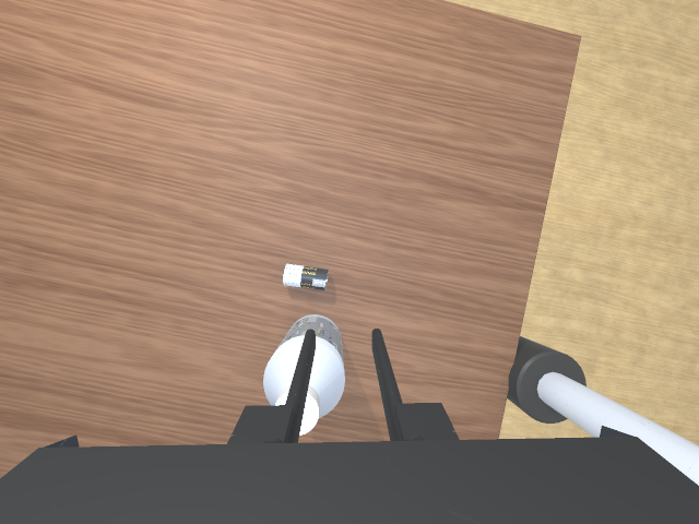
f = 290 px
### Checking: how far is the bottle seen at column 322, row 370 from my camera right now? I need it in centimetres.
22.7

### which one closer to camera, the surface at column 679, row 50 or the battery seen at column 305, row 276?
battery seen at column 305, row 276

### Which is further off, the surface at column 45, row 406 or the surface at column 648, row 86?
surface at column 648, row 86

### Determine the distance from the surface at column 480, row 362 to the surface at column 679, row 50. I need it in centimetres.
158.4

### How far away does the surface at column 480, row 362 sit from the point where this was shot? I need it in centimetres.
37.5

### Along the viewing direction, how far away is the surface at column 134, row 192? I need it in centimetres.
35.3

